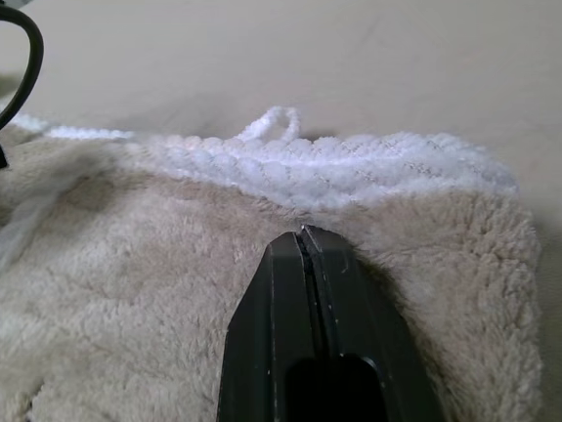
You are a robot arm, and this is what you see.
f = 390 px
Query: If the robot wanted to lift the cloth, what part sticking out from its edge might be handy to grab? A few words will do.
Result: The small white loop
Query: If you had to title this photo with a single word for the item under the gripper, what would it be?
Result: Towel
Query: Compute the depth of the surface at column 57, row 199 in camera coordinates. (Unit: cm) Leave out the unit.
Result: 12.6
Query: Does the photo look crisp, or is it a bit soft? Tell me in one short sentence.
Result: It looks a bit soft, with fine detail slightly blurred.
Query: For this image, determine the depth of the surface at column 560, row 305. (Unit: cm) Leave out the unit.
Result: 7.9
